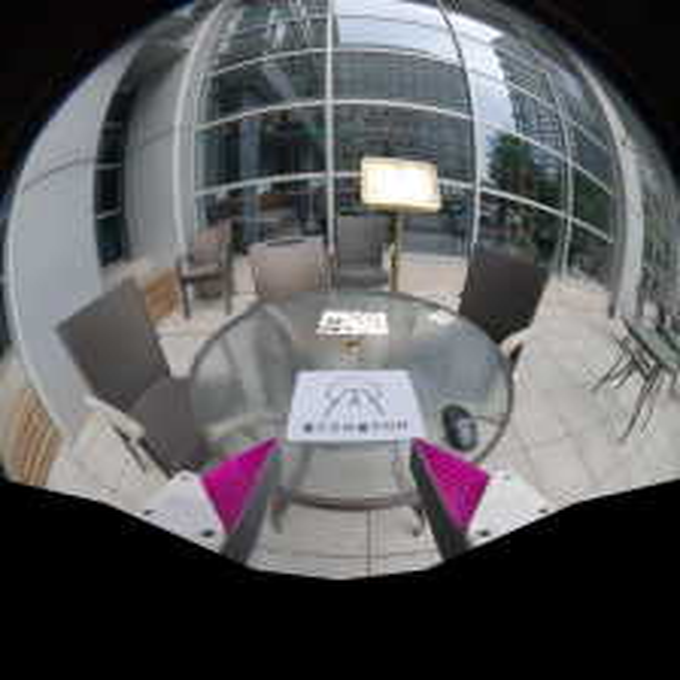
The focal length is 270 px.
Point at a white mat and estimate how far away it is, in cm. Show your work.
Location: (362, 411)
Endpoints: (292, 406), (417, 406)
Apparent size = 417 - 292 = 125 px
Actual size ≈ 26.4 cm
Distance = focal length · actual size / apparent size = 270 · 26.4 / 125 = 57.0 cm
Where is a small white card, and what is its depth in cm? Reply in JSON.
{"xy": [353, 323], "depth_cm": 87.1}
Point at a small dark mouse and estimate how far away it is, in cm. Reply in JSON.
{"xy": [456, 423], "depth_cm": 44.1}
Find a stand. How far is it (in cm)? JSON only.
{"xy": [396, 189], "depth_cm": 123.3}
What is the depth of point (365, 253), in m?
2.815
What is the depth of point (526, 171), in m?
2.244
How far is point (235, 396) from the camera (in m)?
0.577
